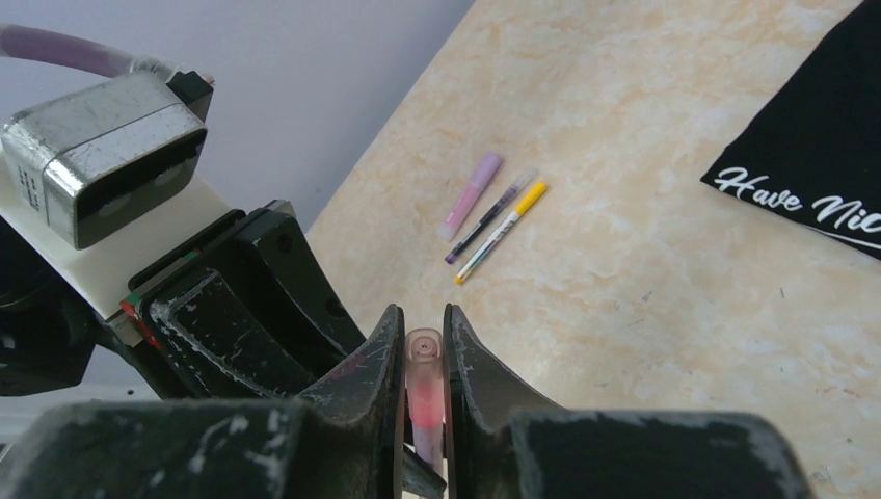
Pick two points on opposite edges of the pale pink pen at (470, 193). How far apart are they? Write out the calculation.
Physical span ~ 11.6 cm
Endpoints: (442, 237), (496, 154)
Apparent span = sqrt((496 - 442)**2 + (237 - 154)**2) = 99 px
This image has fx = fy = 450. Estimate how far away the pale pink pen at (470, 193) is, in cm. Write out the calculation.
Distance = focal length * physical span / apparent span = 450 * 11.6 / 99 = 52.7 cm
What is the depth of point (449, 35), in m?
0.774
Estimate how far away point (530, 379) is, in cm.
40.2
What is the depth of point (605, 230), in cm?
42.1
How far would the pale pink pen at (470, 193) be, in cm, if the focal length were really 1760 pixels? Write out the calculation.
Distance = focal length * physical span / apparent span = 1760 * 11.6 / 99 = 206.2 cm
